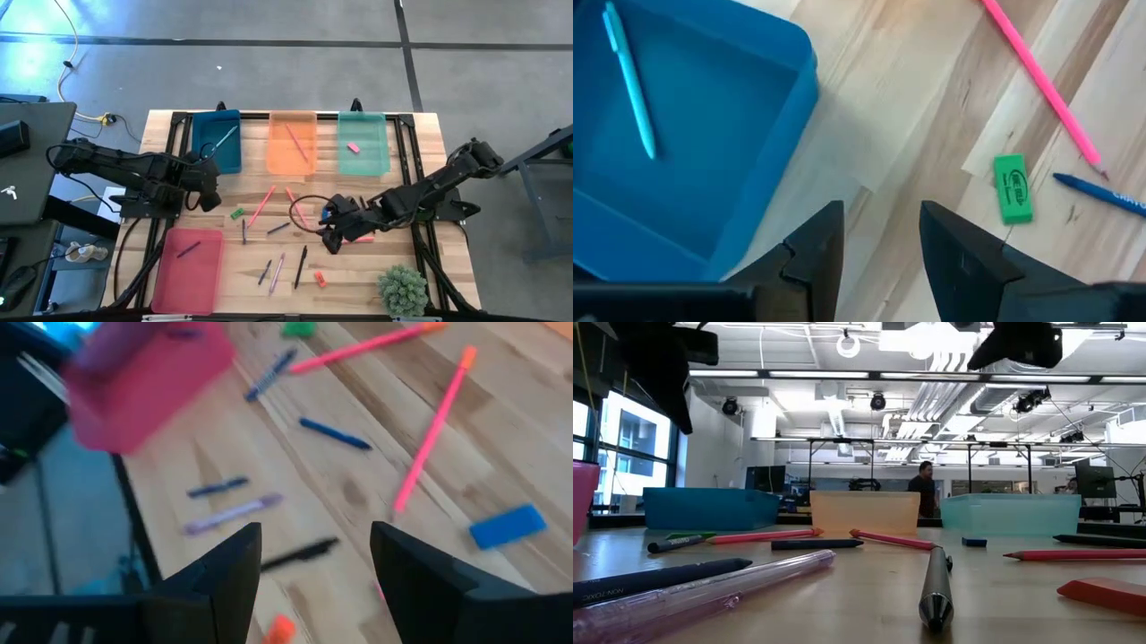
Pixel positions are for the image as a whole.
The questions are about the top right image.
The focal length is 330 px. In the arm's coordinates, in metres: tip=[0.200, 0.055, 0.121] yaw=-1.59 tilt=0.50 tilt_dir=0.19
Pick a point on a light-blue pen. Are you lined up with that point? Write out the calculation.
Light-blue pen: pixel (629, 80)
Spot straight below the gripper: (893, 212)
Offset right in the image ≈ -0.211 m
Offset up in the image ≈ 0.106 m
Image right, in the arm's axes = (cos(yaw), sin(yaw)) = (cos(-1.59), sin(-1.59)) = (-0.019, -1.000)
Image up, in the arm's axes = (-sin(yaw), cos(yaw)) = (1.000, -0.019)
Move = offset right * image right + offset up * image up = -0.211 * (-0.019, -1.000) + 0.106 * (1.000, -0.019) = (0.110, 0.209) m
Goal = tip + move = (0.200, 0.055) + (0.110, 0.209) = (0.310, 0.264) m
Length of the move = sqrt(0.110^2 + 0.209^2) = 0.236 m
Lined up (within 0.02 m)? 0.236 >= 0.02, so no
